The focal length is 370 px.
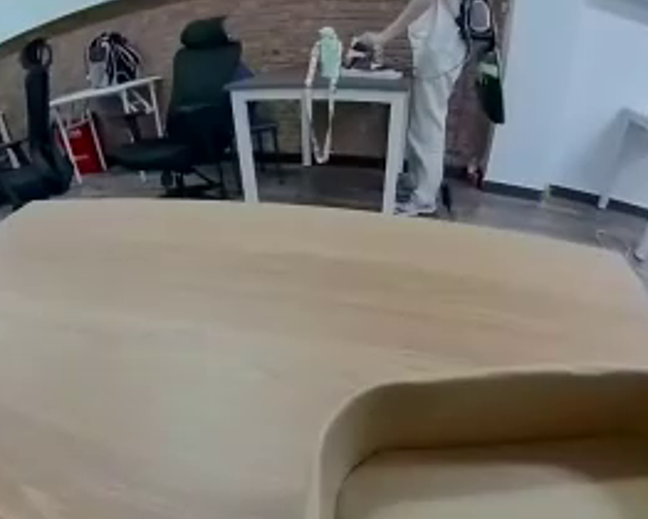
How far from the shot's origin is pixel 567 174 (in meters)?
2.438

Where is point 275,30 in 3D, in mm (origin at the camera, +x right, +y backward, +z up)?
(-307, -2424, 1559)

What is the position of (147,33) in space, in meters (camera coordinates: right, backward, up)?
(-1.277, -2.545, 1.751)

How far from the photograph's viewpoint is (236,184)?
252.6 centimetres

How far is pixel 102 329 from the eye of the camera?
0.775 feet

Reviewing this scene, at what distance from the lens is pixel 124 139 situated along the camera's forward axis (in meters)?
3.013

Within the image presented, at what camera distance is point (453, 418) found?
0.122 meters

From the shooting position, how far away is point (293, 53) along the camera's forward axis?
2.484 meters

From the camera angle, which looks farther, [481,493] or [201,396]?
[201,396]

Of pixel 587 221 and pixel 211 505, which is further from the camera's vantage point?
pixel 587 221

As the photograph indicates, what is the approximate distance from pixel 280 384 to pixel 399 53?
2645mm

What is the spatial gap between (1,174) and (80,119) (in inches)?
62.84

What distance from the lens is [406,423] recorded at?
4.77 inches

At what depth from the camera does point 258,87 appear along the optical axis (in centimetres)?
153.6

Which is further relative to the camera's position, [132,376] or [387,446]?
[132,376]

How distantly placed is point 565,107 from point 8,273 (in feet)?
9.494

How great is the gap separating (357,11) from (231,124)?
116.5 centimetres

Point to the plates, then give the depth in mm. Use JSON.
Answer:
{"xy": [542, 510], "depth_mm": 109}
